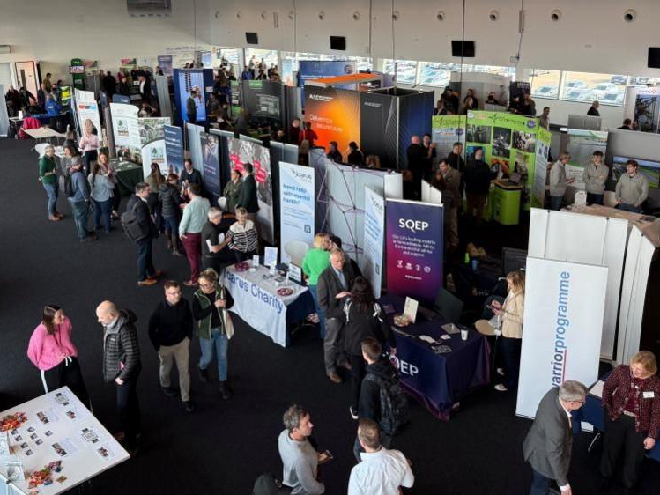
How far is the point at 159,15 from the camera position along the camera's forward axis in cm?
2610

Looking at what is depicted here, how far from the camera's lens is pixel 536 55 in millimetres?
16307

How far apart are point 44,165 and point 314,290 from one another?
20.2ft

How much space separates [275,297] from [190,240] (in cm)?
178

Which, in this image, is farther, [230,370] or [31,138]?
[31,138]

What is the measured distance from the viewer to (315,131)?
1233 centimetres

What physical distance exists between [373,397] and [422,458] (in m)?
1.04

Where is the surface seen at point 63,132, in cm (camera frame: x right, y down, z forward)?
(-742, -320, 1818)

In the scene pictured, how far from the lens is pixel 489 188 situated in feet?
33.7

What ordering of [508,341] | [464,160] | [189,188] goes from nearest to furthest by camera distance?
1. [508,341]
2. [189,188]
3. [464,160]

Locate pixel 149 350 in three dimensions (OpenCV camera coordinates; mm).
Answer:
(-1922, 1092, 6977)

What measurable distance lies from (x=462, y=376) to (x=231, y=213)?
465 cm

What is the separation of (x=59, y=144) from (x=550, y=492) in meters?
14.2

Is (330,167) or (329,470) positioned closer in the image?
(329,470)

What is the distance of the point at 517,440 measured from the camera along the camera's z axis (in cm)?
550

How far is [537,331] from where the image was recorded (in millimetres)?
5466

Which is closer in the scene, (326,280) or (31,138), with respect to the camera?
(326,280)

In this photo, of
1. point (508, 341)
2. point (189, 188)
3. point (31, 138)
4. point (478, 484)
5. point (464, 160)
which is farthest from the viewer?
point (31, 138)

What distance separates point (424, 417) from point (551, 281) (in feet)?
5.30

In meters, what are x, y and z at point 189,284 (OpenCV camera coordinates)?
(-1.83, 0.47, 8.51)

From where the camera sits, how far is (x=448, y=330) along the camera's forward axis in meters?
5.98

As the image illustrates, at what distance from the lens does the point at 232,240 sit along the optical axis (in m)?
7.46

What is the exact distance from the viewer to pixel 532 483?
4623 millimetres
